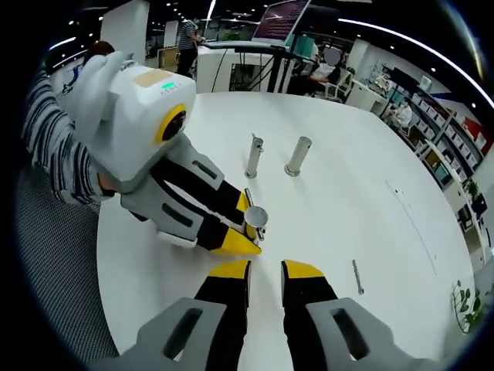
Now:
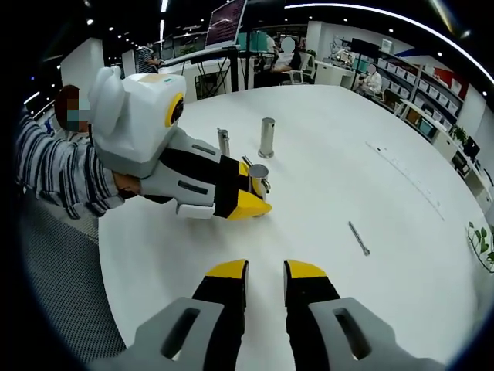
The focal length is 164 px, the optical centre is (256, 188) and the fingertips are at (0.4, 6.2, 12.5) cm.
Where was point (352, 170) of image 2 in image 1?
[368, 208]
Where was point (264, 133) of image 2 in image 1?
[297, 151]
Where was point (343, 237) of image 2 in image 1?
[344, 273]
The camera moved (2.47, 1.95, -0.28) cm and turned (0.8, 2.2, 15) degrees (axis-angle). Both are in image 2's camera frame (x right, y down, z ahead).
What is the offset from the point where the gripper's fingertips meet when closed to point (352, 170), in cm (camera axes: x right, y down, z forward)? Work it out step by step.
Same point in image 1: (368, 208)
Lens distortion: large, but it mostly cancels out here
Without the rotation = (368, 208) rotated by (-0.8, -2.2, -15) degrees = (361, 182)
Disparity in y = 182 − 170 = 12 px
Pixels from centre = 182 − 188 = -6 px
Depth = (focal length × move down − pixels from centre × move ahead) ÷ disparity = (164 × 1.95 − (-6) × (-0.28)) ÷ 12 = (319.8 − 1.68) ÷ 12 = 318.12 ÷ 12 = 26.5 cm
Right of the camera ≈ 17.7 cm
Down from the camera ≈ -3.4 cm
From the fingertips = (right, down, depth) − fingertips = (17.7, -3.4, 26.5) − (0.4, 6.2, 12.5) = (17.3, -9.6, 14.0) cm
Between the fingers? no
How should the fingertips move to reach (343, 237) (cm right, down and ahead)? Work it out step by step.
Same point in image 1: (344, 273)
Lens distortion: too large to triangulate
Depth by eye ≈ 17.6 cm
Right of the camera ≈ 10.8 cm
Down from the camera ≈ 6.0 cm
From the fingertips = (right, down, depth) − fingertips = (10.8, 6.0, 17.6) − (0.4, 6.2, 12.5) = (10.4, -0.2, 5.1) cm
Between the fingers? no
